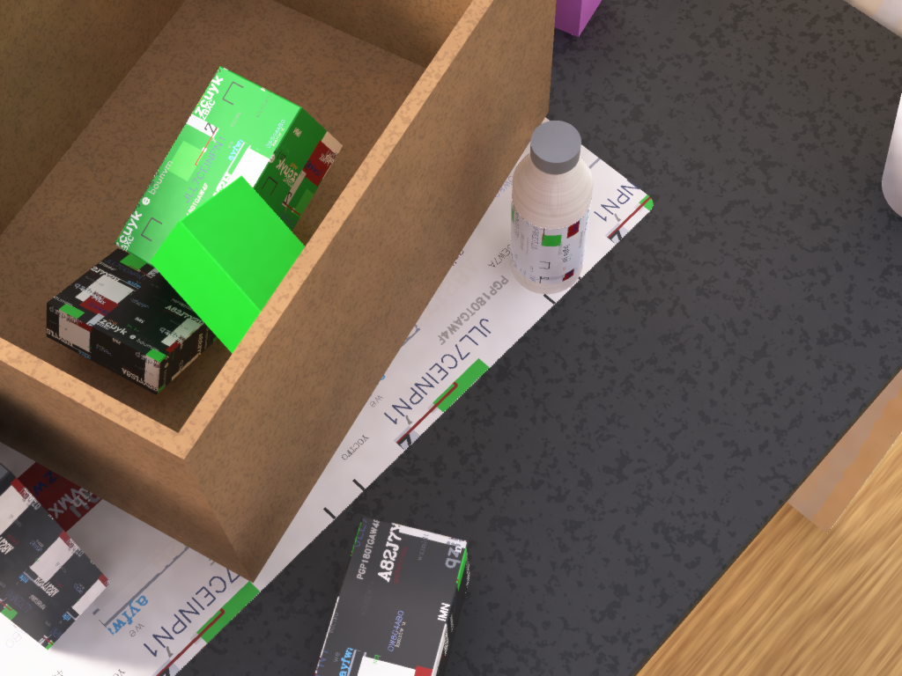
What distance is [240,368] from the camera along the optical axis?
0.689 m

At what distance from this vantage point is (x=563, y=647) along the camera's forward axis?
2.779 feet

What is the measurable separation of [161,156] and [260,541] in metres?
0.314

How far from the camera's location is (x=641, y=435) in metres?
0.905

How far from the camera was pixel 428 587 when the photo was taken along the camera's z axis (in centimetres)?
78.7

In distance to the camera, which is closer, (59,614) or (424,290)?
(59,614)

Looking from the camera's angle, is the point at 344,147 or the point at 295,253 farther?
the point at 344,147

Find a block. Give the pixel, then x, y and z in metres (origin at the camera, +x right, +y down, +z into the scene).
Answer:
(228, 259), at (-0.125, -0.044, 0.780)

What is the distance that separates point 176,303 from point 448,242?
7.22 inches

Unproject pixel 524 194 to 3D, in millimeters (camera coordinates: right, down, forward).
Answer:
(45, -88, 855)

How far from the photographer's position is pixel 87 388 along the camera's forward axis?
2.252 ft

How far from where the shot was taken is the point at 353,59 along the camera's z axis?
1.034 meters

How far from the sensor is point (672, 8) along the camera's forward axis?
41.46 inches

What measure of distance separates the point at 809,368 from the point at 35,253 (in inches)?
21.08

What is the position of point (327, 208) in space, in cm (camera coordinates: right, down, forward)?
(-8.7, -9.1, 98.0)

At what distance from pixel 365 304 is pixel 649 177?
272 millimetres

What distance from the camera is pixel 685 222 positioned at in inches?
38.30
